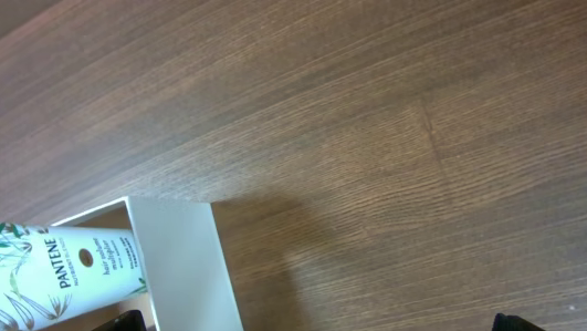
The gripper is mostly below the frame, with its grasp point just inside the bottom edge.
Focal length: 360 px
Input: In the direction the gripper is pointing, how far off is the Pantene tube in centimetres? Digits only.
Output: 9.7
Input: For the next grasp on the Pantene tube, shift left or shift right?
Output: left
